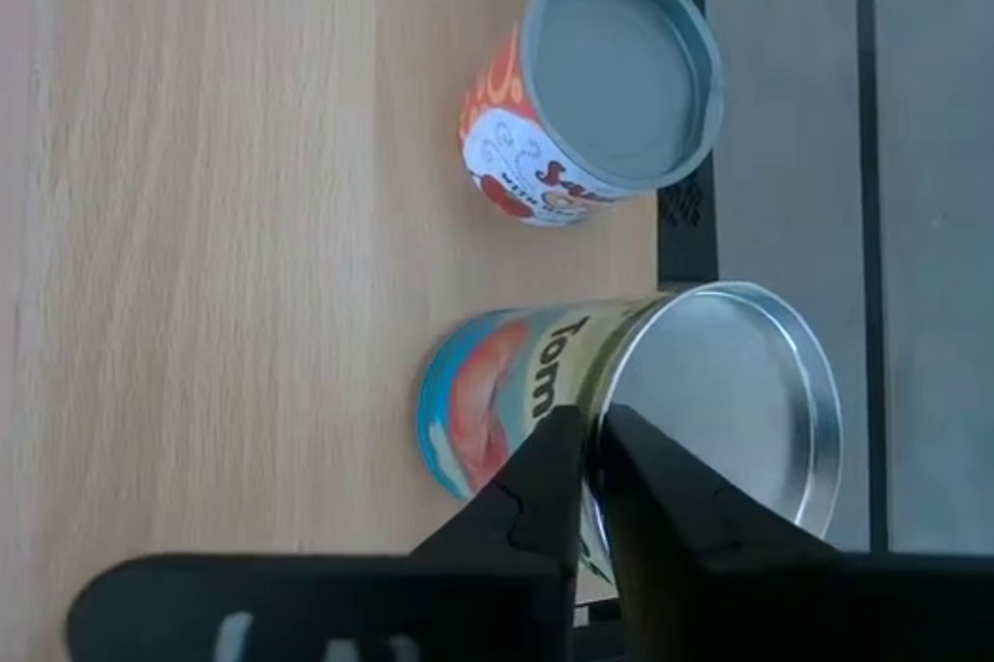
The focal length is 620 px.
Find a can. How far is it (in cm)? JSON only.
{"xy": [589, 127], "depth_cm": 16.8}
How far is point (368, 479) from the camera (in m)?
0.197
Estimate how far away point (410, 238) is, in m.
0.205
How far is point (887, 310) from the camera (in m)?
1.548
